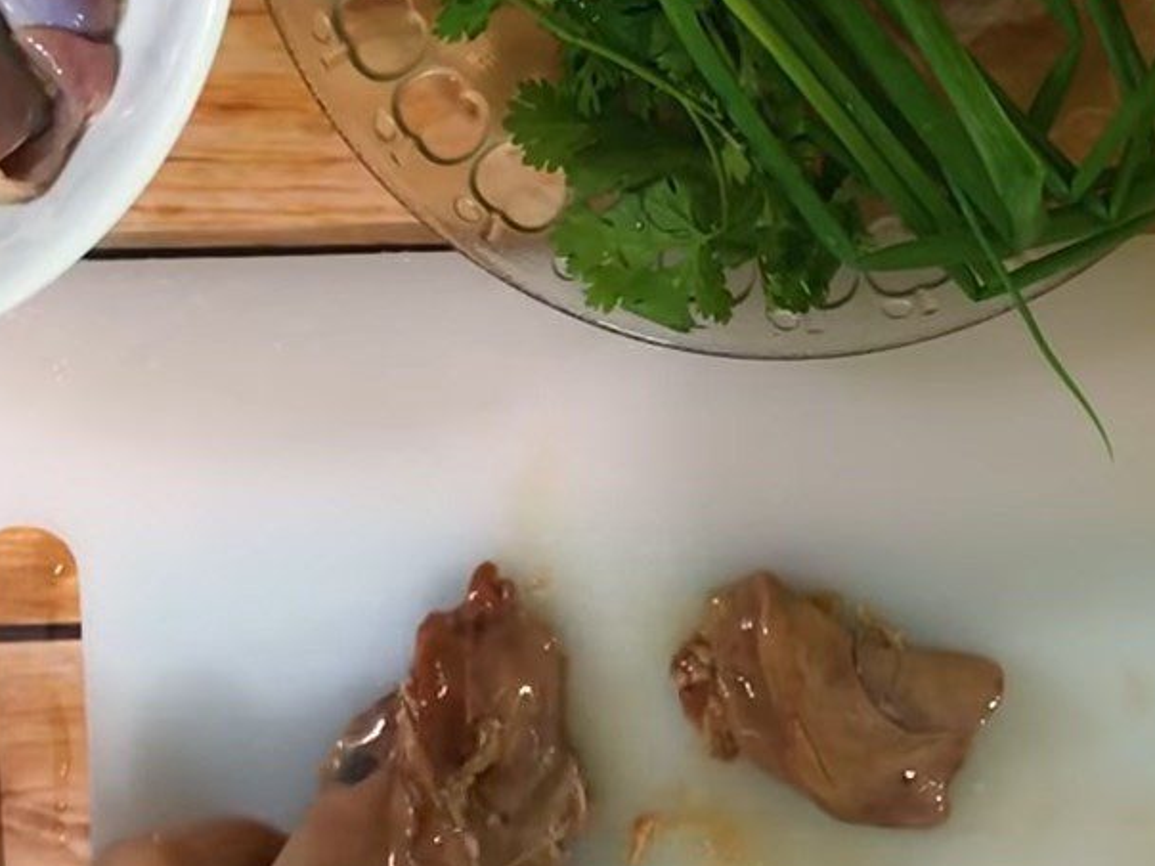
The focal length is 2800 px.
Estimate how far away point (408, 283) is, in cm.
56.8
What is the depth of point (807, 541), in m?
0.579
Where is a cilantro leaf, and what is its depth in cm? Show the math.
Position in the image: (647, 257)
Opposite edges: (561, 218), (733, 299)
Size in pixels = √((733 - 561)² + (299 - 218)²) = 190 px
Physical size ≈ 3.5 cm
Depth = focal length × physical size / size in pixels = 2800 × 3.5 / 190 = 51.6 cm
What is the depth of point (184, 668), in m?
0.577
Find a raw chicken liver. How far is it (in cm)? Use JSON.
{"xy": [477, 809], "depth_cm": 57.8}
